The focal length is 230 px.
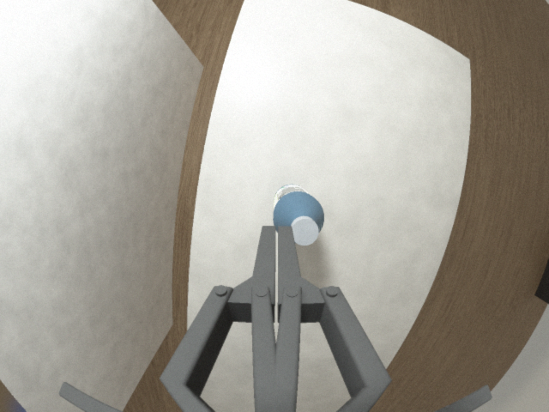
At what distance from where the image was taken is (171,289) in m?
1.20

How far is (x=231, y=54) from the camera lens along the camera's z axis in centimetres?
39.2

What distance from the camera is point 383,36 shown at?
1.241ft

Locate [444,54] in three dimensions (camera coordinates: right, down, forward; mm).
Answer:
(442, -393, 377)

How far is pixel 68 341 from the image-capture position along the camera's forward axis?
0.35 m

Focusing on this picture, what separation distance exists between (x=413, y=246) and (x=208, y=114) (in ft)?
3.36

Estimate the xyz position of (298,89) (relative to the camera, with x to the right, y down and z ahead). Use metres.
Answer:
(0.047, -0.229, 0.407)

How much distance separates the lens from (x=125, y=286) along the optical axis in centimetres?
68.5

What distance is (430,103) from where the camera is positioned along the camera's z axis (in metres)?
0.41

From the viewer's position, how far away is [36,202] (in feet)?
0.91

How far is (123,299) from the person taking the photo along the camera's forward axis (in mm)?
666

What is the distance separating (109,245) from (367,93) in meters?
0.81

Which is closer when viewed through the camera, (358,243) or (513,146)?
(358,243)

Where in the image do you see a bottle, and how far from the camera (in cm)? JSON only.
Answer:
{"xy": [298, 209], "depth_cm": 27.0}

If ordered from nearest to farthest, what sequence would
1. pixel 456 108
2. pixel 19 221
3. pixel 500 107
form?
1. pixel 19 221
2. pixel 456 108
3. pixel 500 107

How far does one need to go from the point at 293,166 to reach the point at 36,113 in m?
0.54

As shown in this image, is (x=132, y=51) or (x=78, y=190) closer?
(x=78, y=190)

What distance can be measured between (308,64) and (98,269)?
77.5cm
